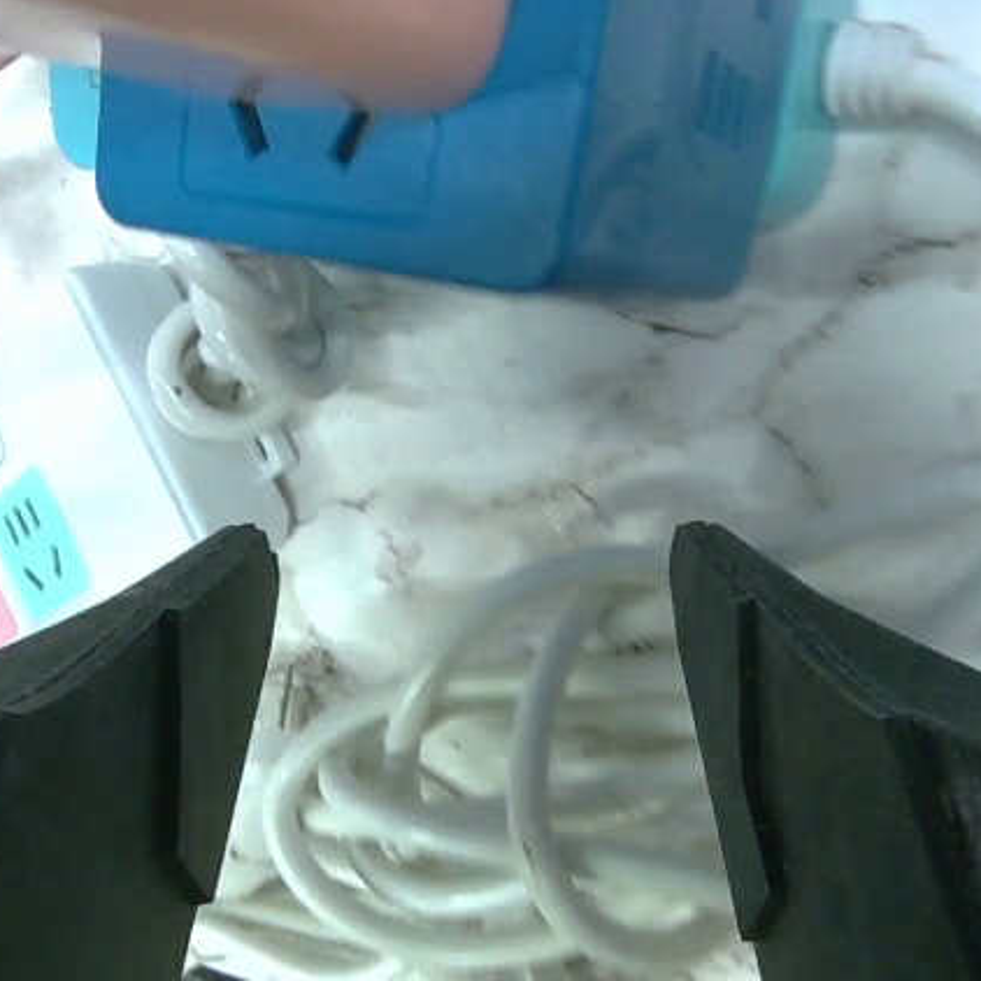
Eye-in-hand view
### In the camera image, is it false that the blue socket block seen at (x=26, y=521) isn't on the dark blue cube adapter's right?
no

### If this photo were mirrored horizontally, which would appear on the right, the blue socket block seen at (x=26, y=521) or the dark blue cube adapter?
the blue socket block

### Printing this photo line by line beginning at the top, would the dark blue cube adapter start printing later than the blue socket block seen at (x=26, y=521)?
no

### A robot must accept the correct claim about distance to the camera. Which does it accept: the blue socket block seen at (x=26, y=521) is nearer or the dark blue cube adapter is nearer?
the dark blue cube adapter is nearer

